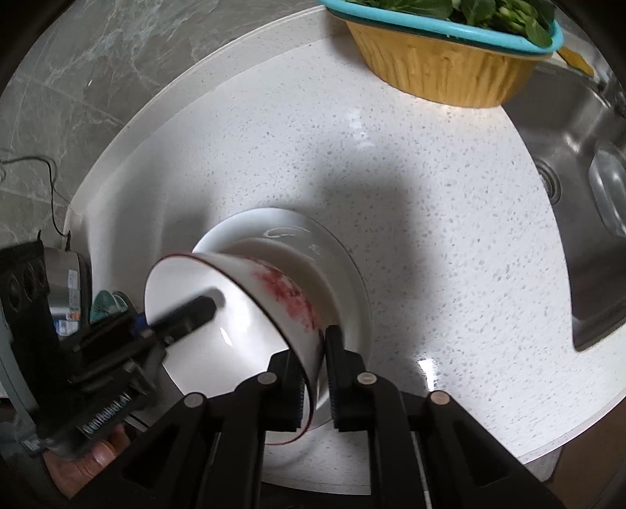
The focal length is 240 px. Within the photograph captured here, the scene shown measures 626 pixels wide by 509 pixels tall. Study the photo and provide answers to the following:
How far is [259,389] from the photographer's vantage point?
0.068 meters

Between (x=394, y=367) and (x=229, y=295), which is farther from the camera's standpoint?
(x=394, y=367)

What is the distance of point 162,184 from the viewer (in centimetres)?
31.3

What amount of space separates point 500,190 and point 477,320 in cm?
12.1

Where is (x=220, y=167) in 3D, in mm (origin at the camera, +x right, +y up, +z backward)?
(-116, 128, -268)

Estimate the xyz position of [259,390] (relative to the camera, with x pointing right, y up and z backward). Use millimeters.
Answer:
(-17, -38, -68)

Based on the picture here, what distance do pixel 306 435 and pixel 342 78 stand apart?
406mm

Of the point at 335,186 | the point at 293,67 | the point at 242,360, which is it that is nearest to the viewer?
the point at 242,360

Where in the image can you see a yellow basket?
(442, 78)

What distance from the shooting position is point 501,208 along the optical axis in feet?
0.529

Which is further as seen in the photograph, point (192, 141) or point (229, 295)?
point (192, 141)

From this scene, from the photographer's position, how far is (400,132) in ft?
0.649

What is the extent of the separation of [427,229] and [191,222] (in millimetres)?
270

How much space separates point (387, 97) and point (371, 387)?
27.1 cm

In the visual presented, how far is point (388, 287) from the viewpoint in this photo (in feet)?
0.631

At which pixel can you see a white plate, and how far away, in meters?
(344, 274), 0.178 meters

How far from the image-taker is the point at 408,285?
0.186m

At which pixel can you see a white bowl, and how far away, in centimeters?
[235, 352], 15.6 centimeters

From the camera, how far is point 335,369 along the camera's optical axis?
0.270ft

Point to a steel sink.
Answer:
[579,243]

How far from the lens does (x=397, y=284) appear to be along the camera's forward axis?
0.190 m
